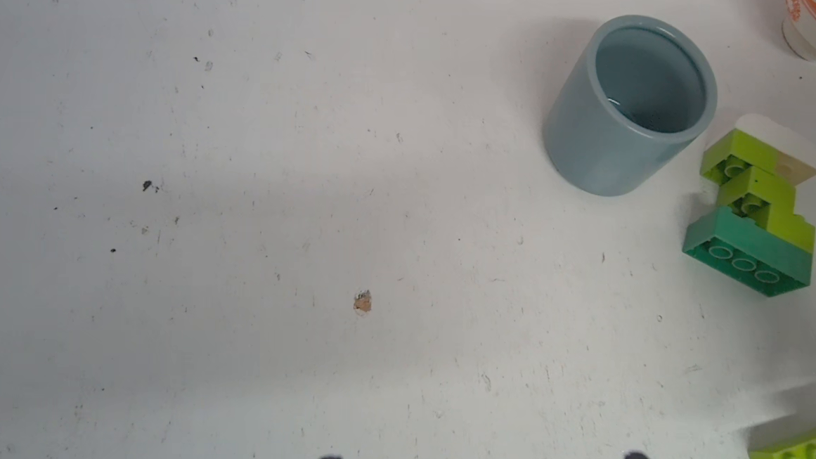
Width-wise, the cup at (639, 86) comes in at 70 mm.
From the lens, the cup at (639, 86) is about 294 mm away.
